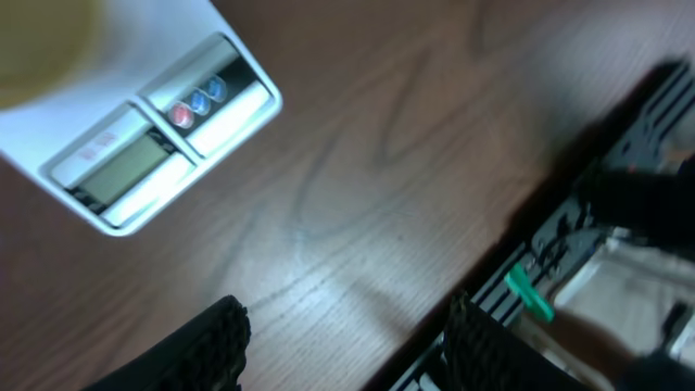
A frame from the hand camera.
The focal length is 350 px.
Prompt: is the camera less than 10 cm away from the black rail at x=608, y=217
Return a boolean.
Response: False

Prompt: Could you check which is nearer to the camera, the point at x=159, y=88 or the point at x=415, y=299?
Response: The point at x=159, y=88.

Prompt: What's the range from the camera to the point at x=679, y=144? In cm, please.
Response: 41.2 cm.

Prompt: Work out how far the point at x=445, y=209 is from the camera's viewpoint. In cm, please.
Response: 34.0 cm.

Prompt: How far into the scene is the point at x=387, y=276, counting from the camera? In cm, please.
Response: 32.8 cm.

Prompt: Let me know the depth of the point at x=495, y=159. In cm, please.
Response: 35.2 cm.

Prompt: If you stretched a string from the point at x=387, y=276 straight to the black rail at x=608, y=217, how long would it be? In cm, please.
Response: 22.8 cm.

